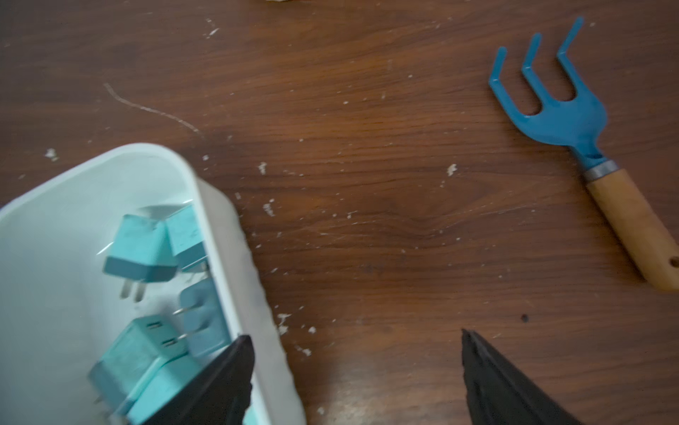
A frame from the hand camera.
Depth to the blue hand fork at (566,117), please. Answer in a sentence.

The blue hand fork at (566,117) is at a depth of 19.1 centimetres.

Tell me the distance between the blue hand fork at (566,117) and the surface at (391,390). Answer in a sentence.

The direct distance between the blue hand fork at (566,117) and the surface at (391,390) works out to 24.0 centimetres.

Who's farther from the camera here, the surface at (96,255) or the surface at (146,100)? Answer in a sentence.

Between the surface at (146,100) and the surface at (96,255), the one that lies farther from the camera is the surface at (146,100).

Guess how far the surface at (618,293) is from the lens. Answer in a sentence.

Along the camera's viewing axis, the surface at (618,293) is 16.8 centimetres out.

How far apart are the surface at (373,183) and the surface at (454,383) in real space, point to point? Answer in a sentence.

The actual distance between the surface at (373,183) and the surface at (454,383) is close to 15.0 centimetres.

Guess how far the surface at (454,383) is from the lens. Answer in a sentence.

Along the camera's viewing axis, the surface at (454,383) is 16.7 centimetres out.

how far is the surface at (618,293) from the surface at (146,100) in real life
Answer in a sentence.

The distance separating the surface at (146,100) and the surface at (618,293) is roughly 44.0 centimetres.

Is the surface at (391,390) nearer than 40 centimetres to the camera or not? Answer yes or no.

yes

